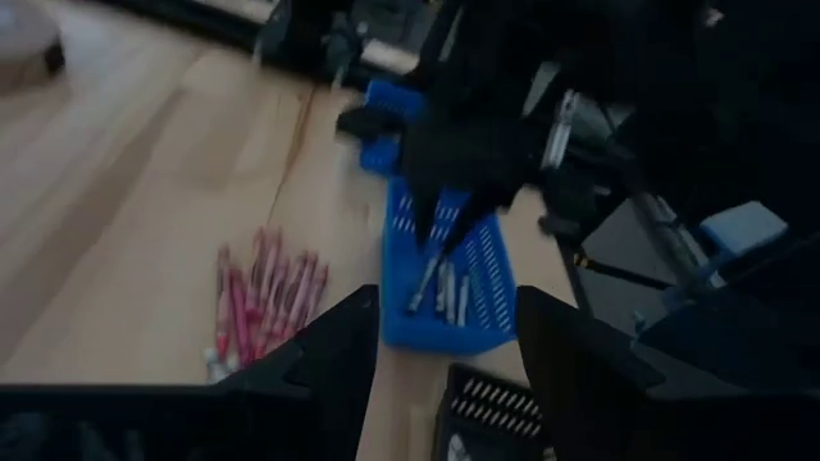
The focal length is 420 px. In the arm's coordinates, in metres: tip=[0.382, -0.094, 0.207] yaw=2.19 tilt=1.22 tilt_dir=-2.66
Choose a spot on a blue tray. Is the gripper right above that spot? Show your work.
Blue tray: pixel (419, 332)
Going straight down, the gripper lands: below the image
Error right in the image ≈ 0.057 m
Error up in the image ≈ 0.113 m
Image right, in the arm's axes = (cos(yaw), sin(yaw)) = (cos(2.19), sin(2.19)) = (-0.580, 0.814)
Image up, in the arm's axes = (-sin(yaw), cos(yaw)) = (-0.814, -0.580)
Move = error right × image right + error up × image up = 0.057 × (-0.580, 0.814) + 0.113 × (-0.814, -0.580) = (-0.125, -0.019) m
Goal = tip + move = (0.382, -0.094) + (-0.125, -0.019) = (0.257, -0.113) m
Length of the move = √((-0.125)² + (-0.019)²) = 0.126 m
Lined up (within 0.02 m)? 0.126 ≥ 0.02, so no
